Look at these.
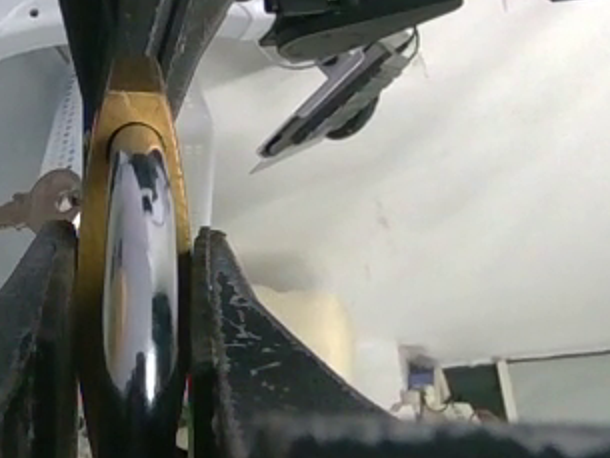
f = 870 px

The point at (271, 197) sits 1.71 metres from the camera.
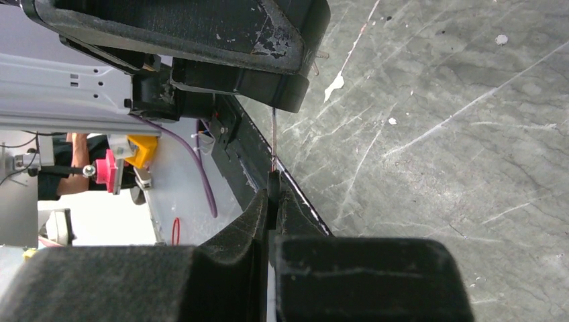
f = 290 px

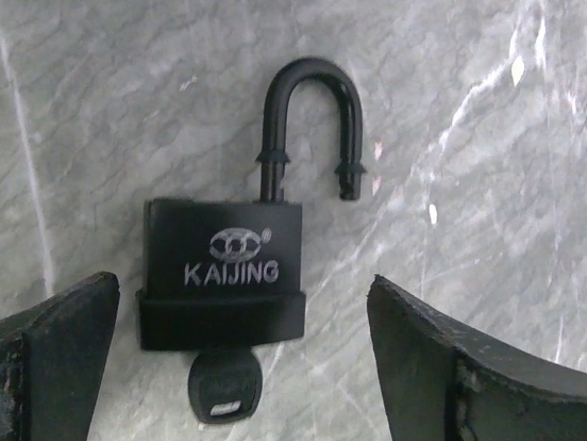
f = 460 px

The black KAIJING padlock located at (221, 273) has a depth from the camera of 0.14 metres.
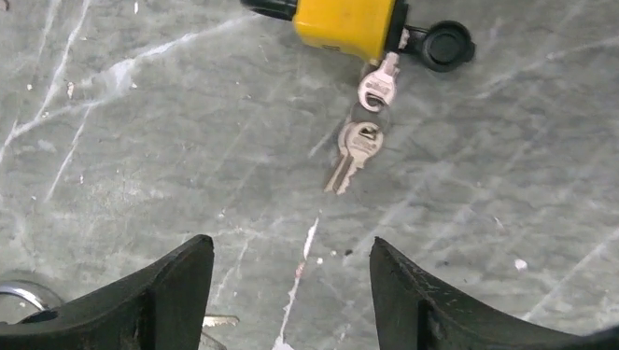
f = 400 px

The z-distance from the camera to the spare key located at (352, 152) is 0.21 metres.
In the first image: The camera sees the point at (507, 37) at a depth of 1.29 metres.
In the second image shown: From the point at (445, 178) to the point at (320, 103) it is 0.16 metres.
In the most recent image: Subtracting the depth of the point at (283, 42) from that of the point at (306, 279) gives 0.03 metres.
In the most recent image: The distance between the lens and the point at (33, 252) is 0.22 metres.
